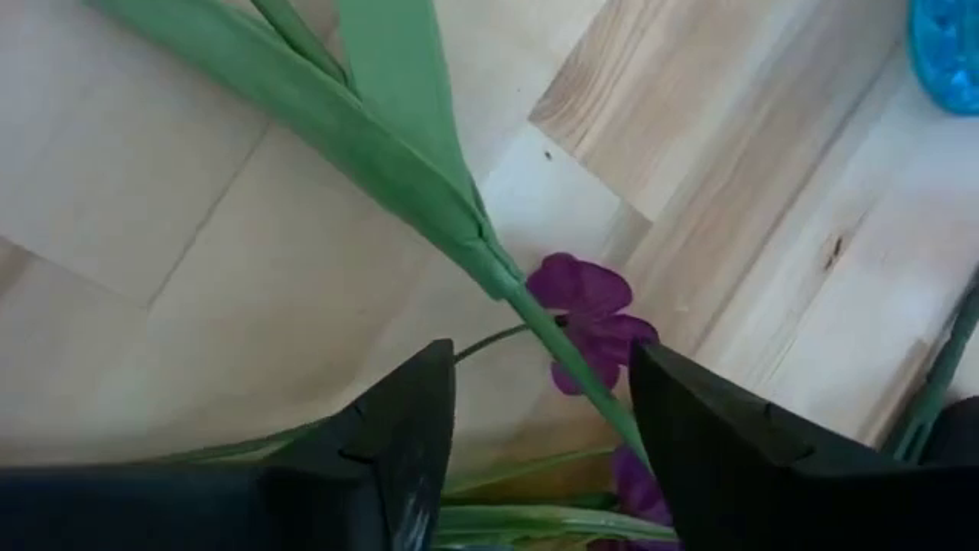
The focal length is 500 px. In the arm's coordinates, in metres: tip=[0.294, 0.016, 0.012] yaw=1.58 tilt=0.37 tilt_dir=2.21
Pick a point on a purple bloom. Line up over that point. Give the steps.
Purple bloom: pixel (589, 312)
Where the gripper would land: (516, 340)
Error right in the image ≈ 0.019 m
Error up in the image ≈ 0.007 m
Image right, in the arm's axes = (cos(yaw), sin(yaw)) = (cos(1.58), sin(1.58)) = (-0.009, 1.000)
Image up, in the arm's axes = (-sin(yaw), cos(yaw)) = (-1.000, -0.009)
Move = error right × image right + error up × image up = 0.019 × (-0.009, 1.000) + 0.007 × (-1.000, -0.009) = (-0.007, 0.019) m
New position = tip + move = (0.294, 0.016) + (-0.007, 0.019) = (0.287, 0.035) m
Length of the move = √((-0.007)² + 0.019²) = 0.02025 m
Lined up to begin with (within 0.02 m)? 0.02025 ≥ 0.02, so no
